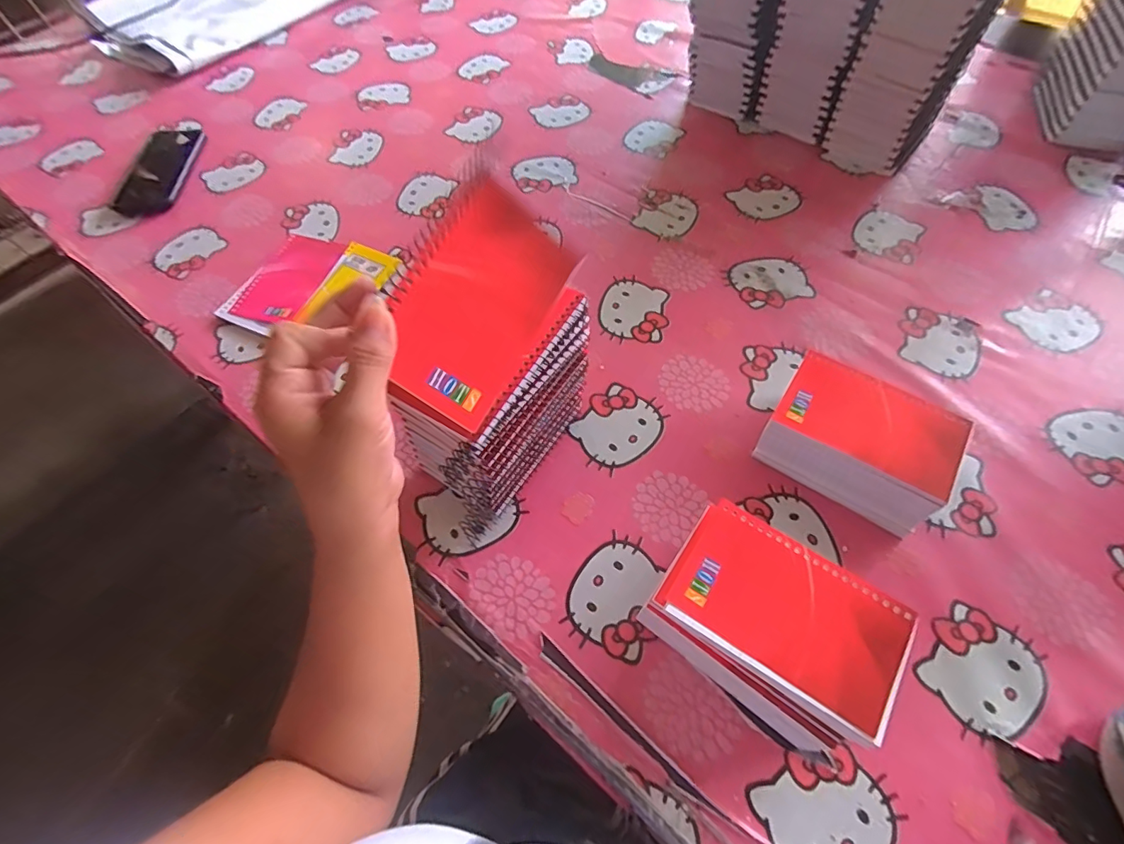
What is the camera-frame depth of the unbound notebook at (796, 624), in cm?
31.1
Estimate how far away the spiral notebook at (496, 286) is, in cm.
29.1
